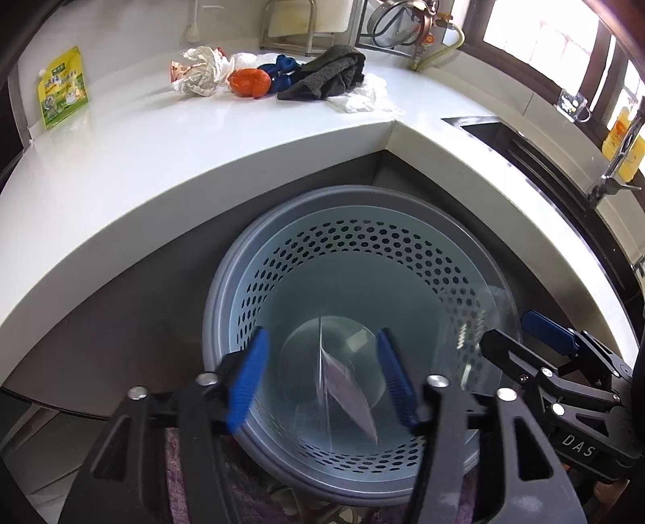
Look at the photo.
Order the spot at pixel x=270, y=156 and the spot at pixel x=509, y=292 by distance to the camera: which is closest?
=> the spot at pixel x=270, y=156
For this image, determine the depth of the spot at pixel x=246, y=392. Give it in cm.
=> about 8.1 cm
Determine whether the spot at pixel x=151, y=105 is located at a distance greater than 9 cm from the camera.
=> yes
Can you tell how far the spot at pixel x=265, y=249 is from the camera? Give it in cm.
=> about 20.0 cm
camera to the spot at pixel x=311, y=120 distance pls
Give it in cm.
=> about 17.0 cm
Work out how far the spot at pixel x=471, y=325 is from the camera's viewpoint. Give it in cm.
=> about 22.8 cm
